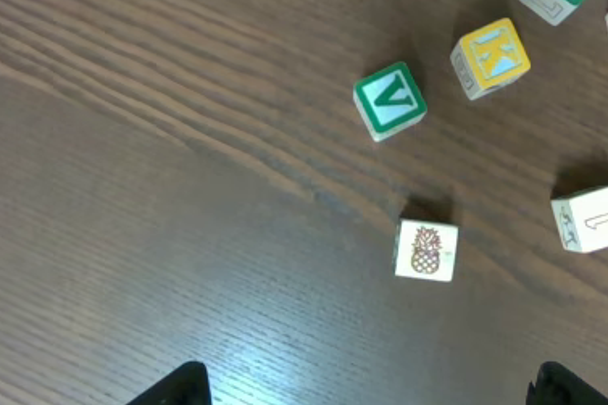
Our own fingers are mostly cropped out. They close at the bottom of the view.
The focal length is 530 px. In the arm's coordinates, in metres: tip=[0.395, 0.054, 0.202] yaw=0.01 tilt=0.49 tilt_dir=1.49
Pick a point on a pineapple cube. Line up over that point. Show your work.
Pineapple cube: pixel (426, 250)
Spot straight below the gripper: (348, 278)
Gap right in the image ≈ 0.041 m
Gap up in the image ≈ 0.018 m
Image right, in the arm's axes = (cos(yaw), sin(yaw)) = (cos(0.01), sin(0.01)) = (1.000, 0.010)
Image up, in the arm's axes = (-sin(yaw), cos(yaw)) = (-0.010, 1.000)
Move = gap right * image right + gap up * image up = 0.041 * (1.000, 0.010) + 0.018 * (-0.010, 1.000) = (0.041, 0.018) m
Goal = tip + move = (0.395, 0.054) + (0.041, 0.018) = (0.436, 0.072) m
Length of the move = sqrt(0.041^2 + 0.018^2) = 0.045 m
Lined up already (within 0.02 m)? 0.045 >= 0.02, so no
